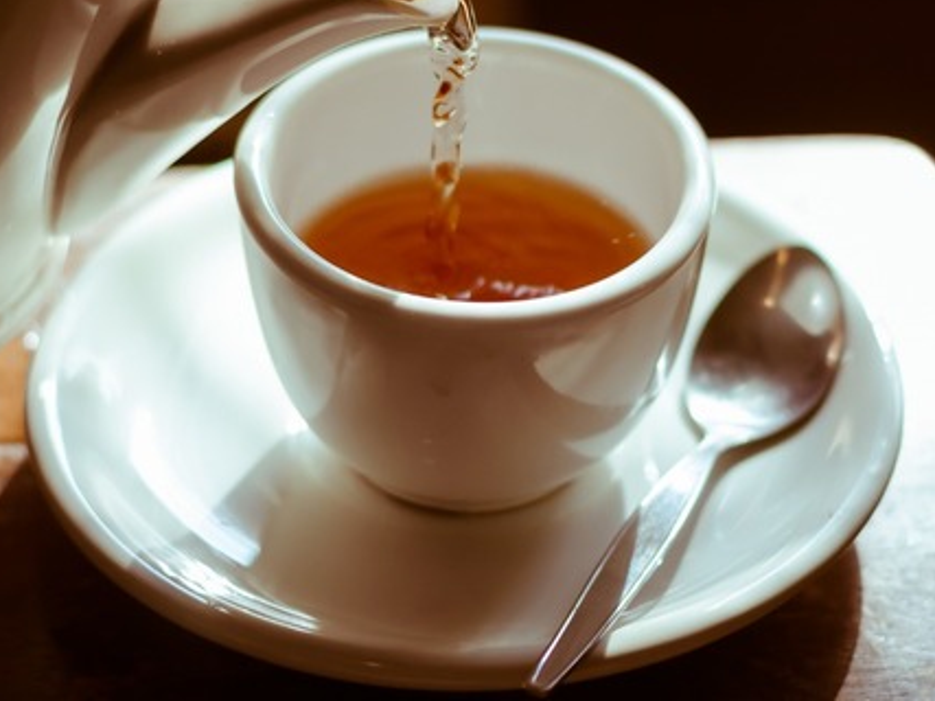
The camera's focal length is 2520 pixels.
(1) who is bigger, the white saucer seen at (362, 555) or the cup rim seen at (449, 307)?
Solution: the white saucer
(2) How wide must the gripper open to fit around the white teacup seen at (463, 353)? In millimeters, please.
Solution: about 82 mm
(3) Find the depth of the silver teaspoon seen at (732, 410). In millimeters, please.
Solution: about 463 mm
